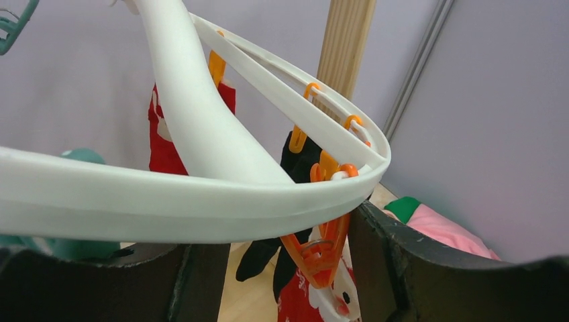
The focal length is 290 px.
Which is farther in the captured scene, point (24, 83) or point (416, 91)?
point (416, 91)

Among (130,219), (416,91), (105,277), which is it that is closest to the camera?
(105,277)

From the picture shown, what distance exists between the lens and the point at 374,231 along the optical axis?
9.8cm

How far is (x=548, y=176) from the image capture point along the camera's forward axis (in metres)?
0.630

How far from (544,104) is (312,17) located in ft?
1.737

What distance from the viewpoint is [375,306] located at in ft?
0.317

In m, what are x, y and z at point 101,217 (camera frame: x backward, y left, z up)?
(-0.068, 0.044, -0.013)

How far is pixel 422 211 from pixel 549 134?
0.323 metres

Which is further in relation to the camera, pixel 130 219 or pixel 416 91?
pixel 416 91

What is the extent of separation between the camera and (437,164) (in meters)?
0.830

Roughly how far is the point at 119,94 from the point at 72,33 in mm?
101

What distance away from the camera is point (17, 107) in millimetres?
403

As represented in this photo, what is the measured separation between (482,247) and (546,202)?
16.8 cm

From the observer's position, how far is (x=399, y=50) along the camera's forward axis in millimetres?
760

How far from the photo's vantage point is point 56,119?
43.7 cm

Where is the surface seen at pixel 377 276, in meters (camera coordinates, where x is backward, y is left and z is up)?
(-0.095, -0.029, -0.038)

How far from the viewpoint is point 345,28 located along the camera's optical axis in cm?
30.9

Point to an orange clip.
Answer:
(319,255)
